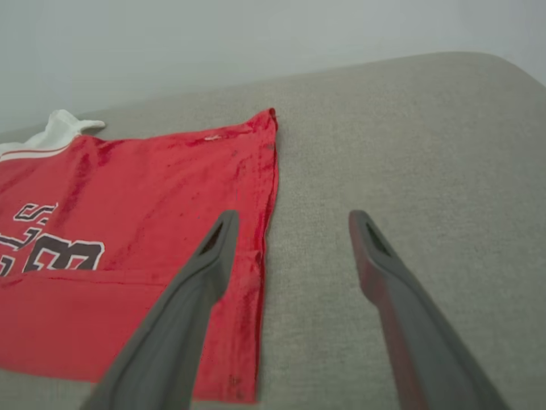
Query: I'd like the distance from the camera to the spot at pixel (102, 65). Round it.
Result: I'd estimate 0.58 meters.
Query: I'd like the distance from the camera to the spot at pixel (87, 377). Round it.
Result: Maybe 0.19 meters.
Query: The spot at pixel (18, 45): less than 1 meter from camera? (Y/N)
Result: Y
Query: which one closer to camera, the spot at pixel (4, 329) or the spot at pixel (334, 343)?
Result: The closer one is the spot at pixel (334, 343).
